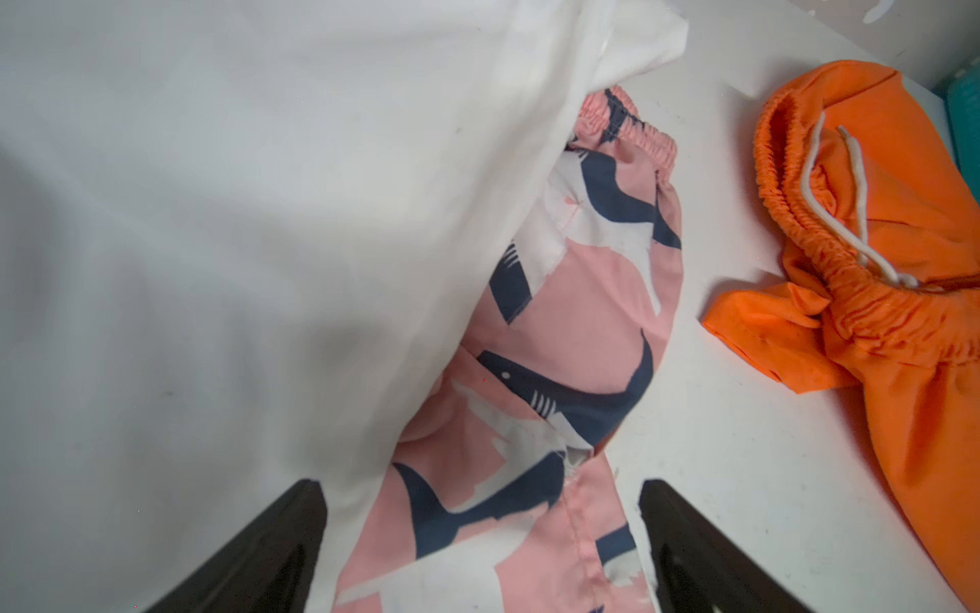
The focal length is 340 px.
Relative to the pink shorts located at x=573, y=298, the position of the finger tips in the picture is lower.
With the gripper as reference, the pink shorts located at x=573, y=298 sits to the right.
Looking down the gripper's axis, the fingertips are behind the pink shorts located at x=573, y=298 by 78 mm.
